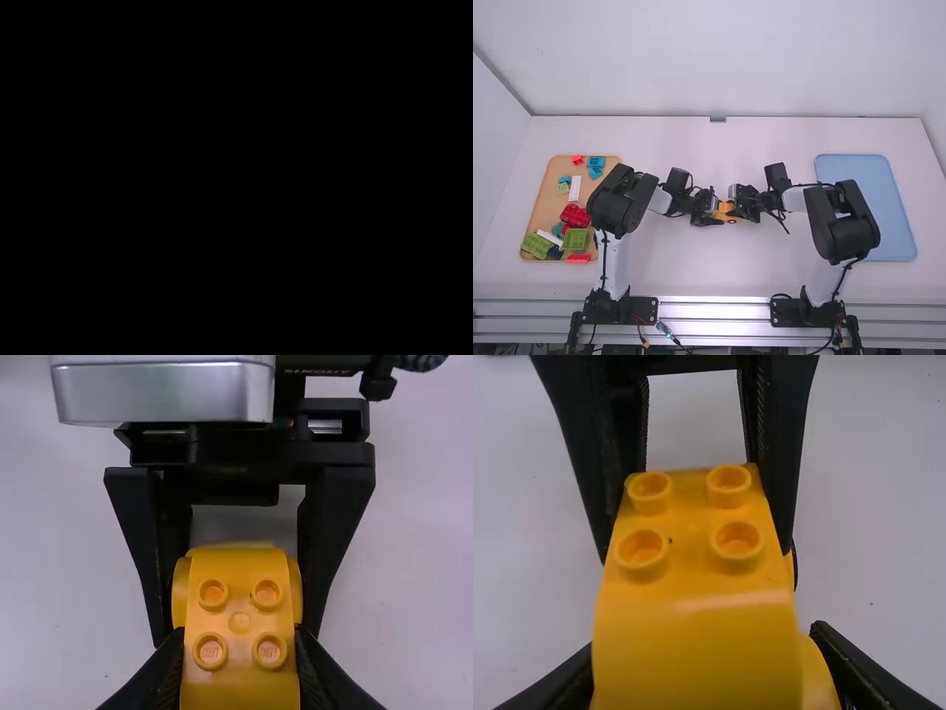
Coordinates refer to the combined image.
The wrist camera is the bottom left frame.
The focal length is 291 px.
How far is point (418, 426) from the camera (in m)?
0.218
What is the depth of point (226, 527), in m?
0.172
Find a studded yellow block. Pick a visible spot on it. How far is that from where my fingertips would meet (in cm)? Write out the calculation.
Where the fingertips would meet: pixel (239, 642), depth ≈ 9.5 cm
Studded yellow block: pixel (239, 647), depth ≈ 8.1 cm
Ahead = object depth - fingertip depth = 8.1 - 9.5 = -1.4 cm
Right of the fingertips ≈ 0.0 cm
Down from the fingertips ≈ -0.4 cm
Straight-line distance = √(ahead² + right² + down²) = √((-1.4)² + 0.0² + (-0.4)²) = 1.5 cm
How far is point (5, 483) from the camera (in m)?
0.194
